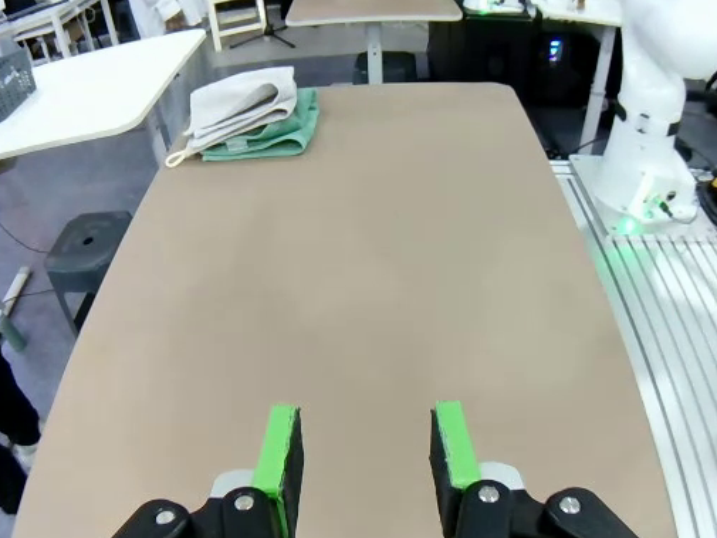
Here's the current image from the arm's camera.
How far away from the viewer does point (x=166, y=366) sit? 0.499 m
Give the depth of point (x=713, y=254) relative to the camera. 0.764 m
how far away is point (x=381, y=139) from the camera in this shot 0.782 m
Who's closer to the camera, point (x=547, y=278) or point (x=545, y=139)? point (x=547, y=278)
